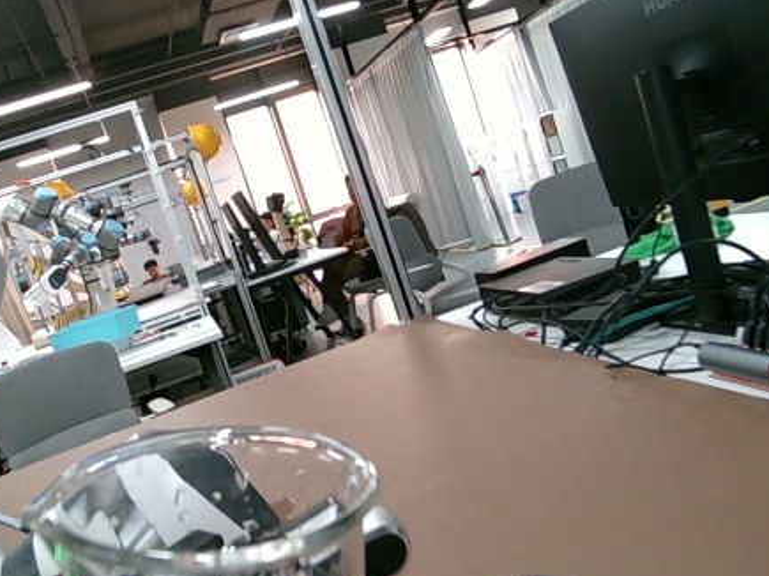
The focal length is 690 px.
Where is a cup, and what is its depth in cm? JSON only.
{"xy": [262, 516], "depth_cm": 13.5}
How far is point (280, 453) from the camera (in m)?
0.140
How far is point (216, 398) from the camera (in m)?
1.350
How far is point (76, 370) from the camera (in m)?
2.201
